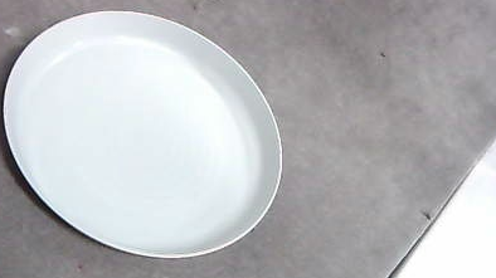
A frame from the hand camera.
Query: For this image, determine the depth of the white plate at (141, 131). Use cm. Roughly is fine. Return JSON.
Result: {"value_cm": 39}
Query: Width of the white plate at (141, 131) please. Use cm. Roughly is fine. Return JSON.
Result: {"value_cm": 19}
